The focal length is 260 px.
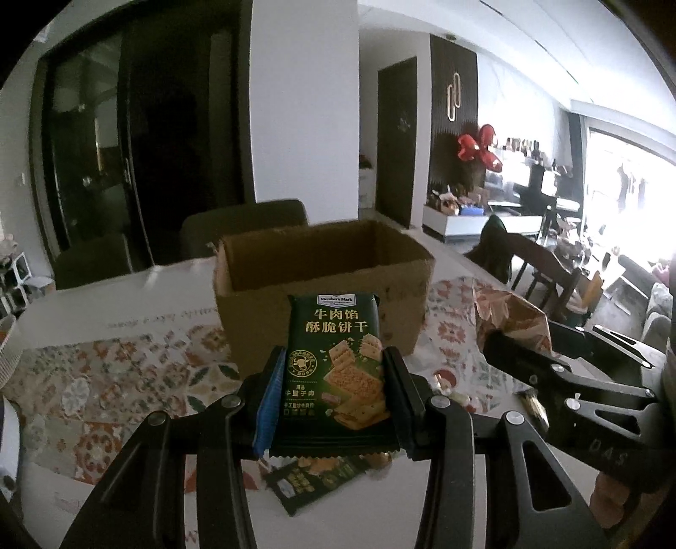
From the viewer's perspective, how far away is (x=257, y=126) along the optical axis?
1.10 m

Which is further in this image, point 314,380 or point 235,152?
point 235,152

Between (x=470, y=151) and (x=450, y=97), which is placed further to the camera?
(x=470, y=151)

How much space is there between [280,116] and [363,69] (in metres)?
2.92

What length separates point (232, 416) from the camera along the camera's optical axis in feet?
0.23

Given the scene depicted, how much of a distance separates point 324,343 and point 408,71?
10.676 feet

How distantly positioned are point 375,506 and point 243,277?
32.9 centimetres

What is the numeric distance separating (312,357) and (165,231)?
1645mm

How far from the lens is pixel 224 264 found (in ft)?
0.99

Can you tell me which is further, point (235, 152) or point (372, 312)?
point (235, 152)

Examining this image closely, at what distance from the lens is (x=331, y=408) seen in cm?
9.7

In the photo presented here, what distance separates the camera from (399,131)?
2.71m

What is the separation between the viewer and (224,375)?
0.32 metres

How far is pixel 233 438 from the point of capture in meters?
0.07

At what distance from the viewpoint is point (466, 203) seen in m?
2.27

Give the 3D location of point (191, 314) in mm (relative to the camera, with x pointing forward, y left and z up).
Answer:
(427, 266, -52)

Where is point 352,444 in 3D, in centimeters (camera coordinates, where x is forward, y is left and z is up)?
(8.8, -0.7, -6.1)
